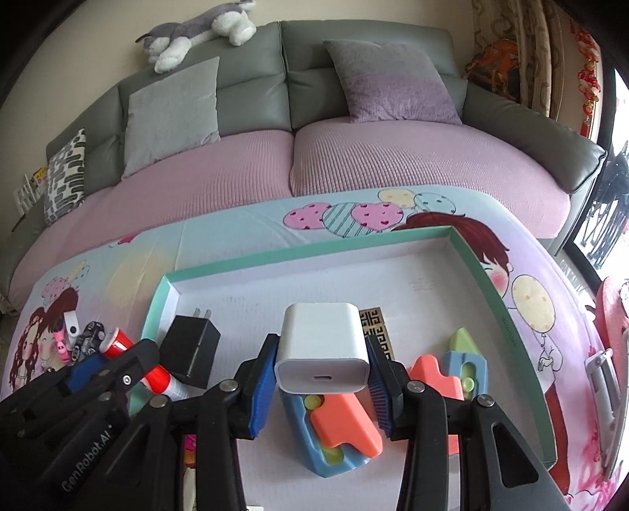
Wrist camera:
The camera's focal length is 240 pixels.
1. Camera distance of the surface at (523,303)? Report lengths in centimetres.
I'd estimate 16.6 cm.
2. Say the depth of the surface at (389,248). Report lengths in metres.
It's 0.215 m away.
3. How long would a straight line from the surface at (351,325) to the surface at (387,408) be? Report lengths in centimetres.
Straight line: 4.8 cm.
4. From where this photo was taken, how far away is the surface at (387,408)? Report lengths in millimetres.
Depth: 72 mm.
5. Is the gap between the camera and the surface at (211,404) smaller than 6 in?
Yes
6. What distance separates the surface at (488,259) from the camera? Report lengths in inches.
Roughly 8.2 in.
